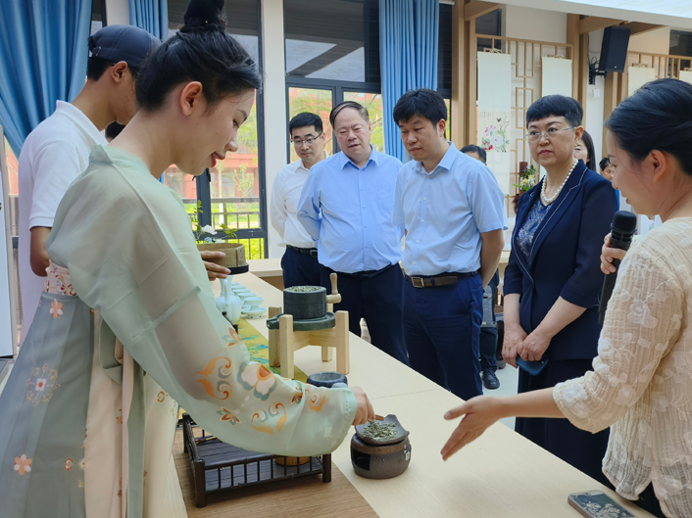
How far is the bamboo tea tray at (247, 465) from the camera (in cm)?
119.6
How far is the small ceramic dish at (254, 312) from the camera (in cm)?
266.4
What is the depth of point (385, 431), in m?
1.27
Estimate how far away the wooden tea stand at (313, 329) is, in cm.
192.7
